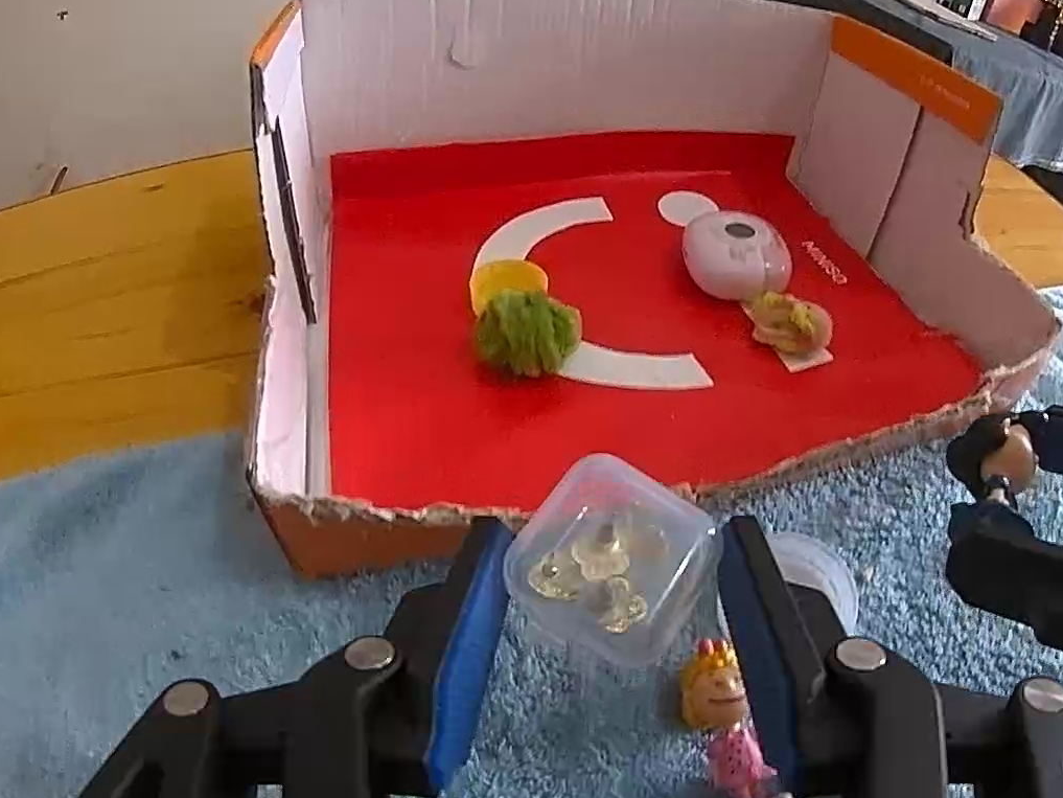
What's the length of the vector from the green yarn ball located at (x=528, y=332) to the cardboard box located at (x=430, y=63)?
15.1 cm

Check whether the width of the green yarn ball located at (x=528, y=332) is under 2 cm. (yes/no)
No

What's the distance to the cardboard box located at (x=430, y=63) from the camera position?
26.4 cm

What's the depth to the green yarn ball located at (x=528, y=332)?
21.2 cm

